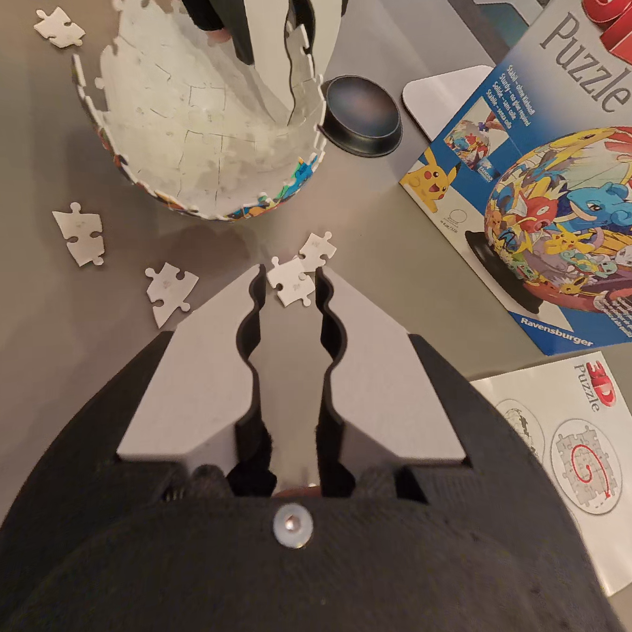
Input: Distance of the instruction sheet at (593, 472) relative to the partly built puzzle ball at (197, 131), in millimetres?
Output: 379mm
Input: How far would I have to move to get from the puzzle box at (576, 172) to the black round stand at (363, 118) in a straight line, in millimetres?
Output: 167mm
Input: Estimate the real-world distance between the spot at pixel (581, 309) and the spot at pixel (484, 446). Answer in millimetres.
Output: 231mm
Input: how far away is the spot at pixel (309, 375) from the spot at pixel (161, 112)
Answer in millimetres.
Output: 196mm
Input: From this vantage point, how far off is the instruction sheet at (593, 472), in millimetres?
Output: 267mm
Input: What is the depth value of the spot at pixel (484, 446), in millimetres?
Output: 70mm
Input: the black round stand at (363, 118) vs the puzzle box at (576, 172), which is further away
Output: the black round stand
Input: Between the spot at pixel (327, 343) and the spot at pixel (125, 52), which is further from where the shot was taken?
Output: the spot at pixel (125, 52)
